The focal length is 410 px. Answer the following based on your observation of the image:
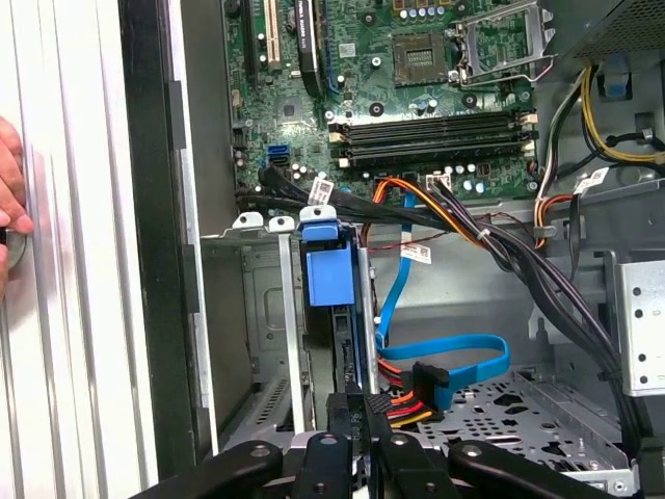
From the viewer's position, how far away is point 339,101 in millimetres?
340

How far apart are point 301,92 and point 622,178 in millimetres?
275

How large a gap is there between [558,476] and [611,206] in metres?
0.199

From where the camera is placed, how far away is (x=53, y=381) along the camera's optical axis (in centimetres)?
37.5

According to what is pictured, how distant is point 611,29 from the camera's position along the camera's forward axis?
26.2 centimetres

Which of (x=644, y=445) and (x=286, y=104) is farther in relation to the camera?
(x=286, y=104)

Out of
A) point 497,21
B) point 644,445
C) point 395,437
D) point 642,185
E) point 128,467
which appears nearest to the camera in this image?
point 395,437

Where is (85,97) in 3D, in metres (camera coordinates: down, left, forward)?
(-0.145, 0.225, 0.374)

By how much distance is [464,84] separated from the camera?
0.333 m

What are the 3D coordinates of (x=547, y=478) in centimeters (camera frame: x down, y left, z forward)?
(5.4, -5.2, 9.9)

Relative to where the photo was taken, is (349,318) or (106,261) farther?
(106,261)

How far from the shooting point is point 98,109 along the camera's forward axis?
0.373 m

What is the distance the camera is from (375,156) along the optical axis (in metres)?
0.325

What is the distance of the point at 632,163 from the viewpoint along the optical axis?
29.0 centimetres

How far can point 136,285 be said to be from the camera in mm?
371

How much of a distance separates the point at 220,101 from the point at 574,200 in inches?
10.42

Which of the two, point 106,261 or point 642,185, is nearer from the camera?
point 642,185

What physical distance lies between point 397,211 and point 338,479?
0.676 ft

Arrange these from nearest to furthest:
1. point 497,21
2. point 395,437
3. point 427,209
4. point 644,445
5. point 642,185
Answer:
1. point 395,437
2. point 644,445
3. point 642,185
4. point 427,209
5. point 497,21

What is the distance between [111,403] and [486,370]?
345 millimetres

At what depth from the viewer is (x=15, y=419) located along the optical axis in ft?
1.240

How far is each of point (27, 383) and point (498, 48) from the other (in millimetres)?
508

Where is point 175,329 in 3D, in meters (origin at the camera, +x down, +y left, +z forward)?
(0.033, 0.071, 0.186)
